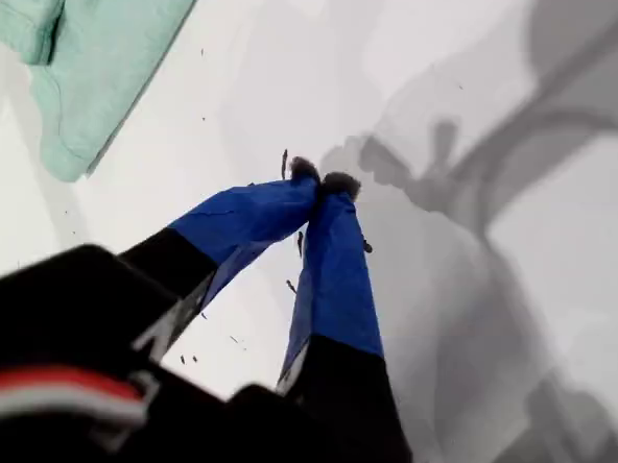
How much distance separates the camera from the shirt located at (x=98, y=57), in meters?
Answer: about 0.262 m
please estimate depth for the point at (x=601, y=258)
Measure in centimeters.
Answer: about 15.0 cm
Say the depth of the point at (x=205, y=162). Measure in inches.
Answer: about 9.7 in
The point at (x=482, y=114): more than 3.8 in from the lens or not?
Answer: yes
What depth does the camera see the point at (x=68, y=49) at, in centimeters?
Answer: about 27.6 cm
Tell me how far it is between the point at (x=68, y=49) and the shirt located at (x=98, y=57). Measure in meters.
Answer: about 0.028 m
